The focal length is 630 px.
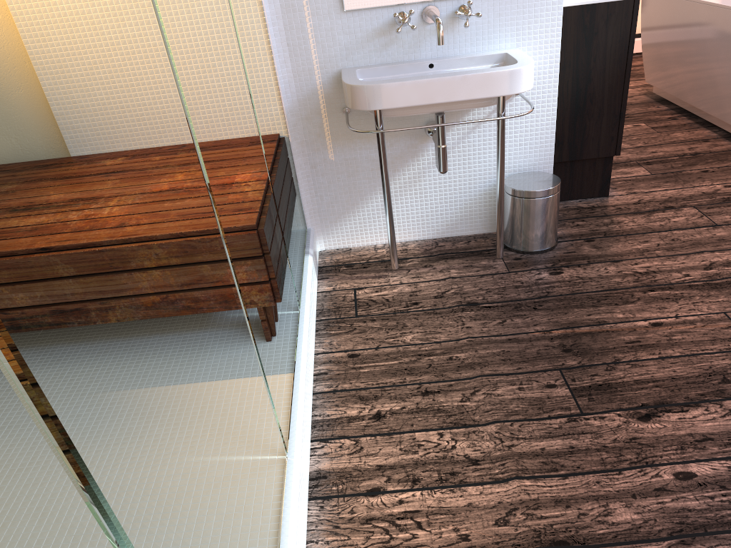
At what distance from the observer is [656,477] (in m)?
1.54

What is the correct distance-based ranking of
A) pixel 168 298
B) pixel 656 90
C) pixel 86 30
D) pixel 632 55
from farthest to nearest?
pixel 656 90 → pixel 632 55 → pixel 168 298 → pixel 86 30

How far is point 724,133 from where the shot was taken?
3550 mm

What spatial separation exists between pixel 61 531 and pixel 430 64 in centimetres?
215

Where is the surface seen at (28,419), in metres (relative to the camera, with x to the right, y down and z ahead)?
(-0.25, 0.09, 0.47)

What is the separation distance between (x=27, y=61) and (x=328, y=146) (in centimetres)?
202

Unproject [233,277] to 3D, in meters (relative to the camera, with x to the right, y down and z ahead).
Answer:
(-0.25, -0.04, 1.20)

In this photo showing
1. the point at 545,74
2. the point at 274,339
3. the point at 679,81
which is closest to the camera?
the point at 274,339

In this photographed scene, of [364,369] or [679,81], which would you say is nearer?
[364,369]

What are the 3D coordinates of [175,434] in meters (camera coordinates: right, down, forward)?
(-0.24, 0.17, 0.78)

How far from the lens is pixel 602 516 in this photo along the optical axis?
1.46 m

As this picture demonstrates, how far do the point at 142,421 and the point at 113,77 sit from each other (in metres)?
0.40

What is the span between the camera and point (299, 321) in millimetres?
2062

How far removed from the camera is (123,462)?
0.63 m

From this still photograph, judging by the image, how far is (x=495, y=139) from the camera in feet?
8.30

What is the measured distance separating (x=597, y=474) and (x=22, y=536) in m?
1.41

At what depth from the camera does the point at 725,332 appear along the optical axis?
1989 mm

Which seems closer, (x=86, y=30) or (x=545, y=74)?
(x=86, y=30)

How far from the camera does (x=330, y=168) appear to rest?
8.42 ft

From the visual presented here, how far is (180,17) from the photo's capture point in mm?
1075

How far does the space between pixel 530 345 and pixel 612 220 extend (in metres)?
1.02

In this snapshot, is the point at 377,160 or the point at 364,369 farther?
the point at 377,160

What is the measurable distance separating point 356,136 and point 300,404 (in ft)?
4.01
